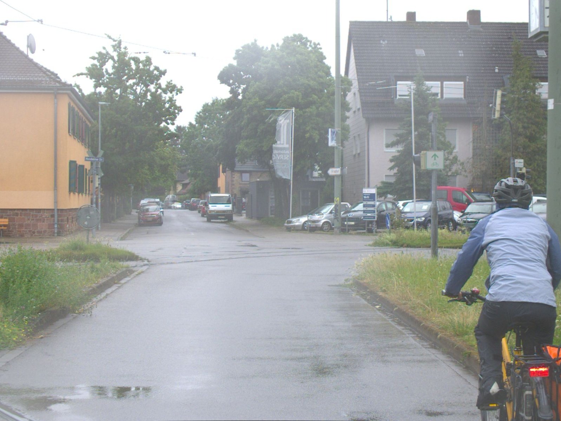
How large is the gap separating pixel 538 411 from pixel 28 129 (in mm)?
50434

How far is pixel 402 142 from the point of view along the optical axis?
71.6m

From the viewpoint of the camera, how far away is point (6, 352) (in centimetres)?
1214

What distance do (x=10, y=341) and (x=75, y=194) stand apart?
140 feet

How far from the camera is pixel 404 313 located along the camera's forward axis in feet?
56.1

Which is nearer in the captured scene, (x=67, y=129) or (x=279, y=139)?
(x=67, y=129)

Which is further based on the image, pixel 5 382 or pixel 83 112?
pixel 83 112

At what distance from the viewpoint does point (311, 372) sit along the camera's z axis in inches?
431

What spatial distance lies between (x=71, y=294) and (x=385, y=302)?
20.2 feet

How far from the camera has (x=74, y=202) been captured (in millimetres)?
54519

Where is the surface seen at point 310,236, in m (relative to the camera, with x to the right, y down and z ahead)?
(1.39, 1.22, 56.11)

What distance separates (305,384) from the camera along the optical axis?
33.5 ft

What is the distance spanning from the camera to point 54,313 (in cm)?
1471

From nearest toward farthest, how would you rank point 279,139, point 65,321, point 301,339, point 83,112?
point 301,339 < point 65,321 < point 83,112 < point 279,139

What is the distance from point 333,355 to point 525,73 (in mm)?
64002

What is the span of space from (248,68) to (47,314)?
64.7m

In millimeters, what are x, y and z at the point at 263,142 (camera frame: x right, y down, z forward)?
(-1045, -4088, 73216)

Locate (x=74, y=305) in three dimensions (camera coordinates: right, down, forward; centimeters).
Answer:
(-264, 121, 1538)

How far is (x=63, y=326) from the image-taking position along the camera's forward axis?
1472cm

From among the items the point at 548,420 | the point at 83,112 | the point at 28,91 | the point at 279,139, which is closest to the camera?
the point at 548,420

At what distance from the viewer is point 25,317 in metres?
13.6

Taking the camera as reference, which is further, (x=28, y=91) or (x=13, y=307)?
(x=28, y=91)

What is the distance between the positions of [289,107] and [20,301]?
57.5 meters
